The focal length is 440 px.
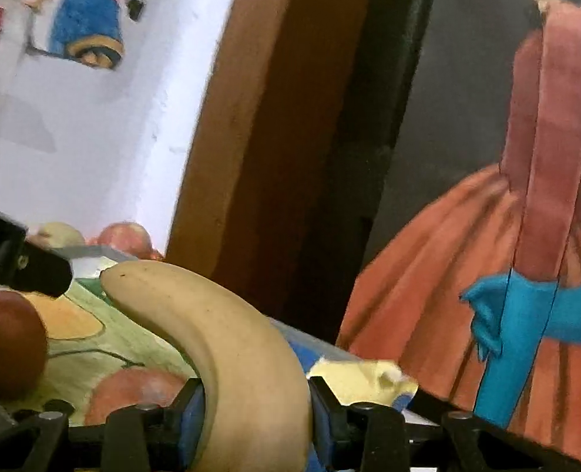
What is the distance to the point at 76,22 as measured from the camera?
402mm

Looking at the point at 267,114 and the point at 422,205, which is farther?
the point at 422,205

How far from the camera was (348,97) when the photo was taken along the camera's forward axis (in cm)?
66.5

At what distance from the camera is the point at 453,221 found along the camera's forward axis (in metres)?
0.600

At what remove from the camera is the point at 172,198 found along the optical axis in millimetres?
550

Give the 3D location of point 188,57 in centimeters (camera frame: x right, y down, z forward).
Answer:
(-13.0, -23.9, 53.8)

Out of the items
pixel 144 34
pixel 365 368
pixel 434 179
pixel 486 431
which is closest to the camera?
pixel 486 431

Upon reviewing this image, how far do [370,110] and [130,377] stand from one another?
565 millimetres

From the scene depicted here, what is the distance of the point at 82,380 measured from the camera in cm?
26.0

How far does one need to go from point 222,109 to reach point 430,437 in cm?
48.3

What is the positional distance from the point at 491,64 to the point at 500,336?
39.4cm

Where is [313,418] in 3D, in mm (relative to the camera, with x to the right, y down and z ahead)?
(7, 52, 119)

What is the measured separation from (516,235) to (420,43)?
31.8cm

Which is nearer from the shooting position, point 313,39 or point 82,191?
point 82,191

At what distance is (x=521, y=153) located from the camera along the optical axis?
1.812 ft

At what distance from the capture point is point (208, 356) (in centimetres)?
13.3

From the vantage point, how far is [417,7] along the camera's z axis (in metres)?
0.608

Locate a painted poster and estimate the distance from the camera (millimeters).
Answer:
[563, 231], 527 millimeters
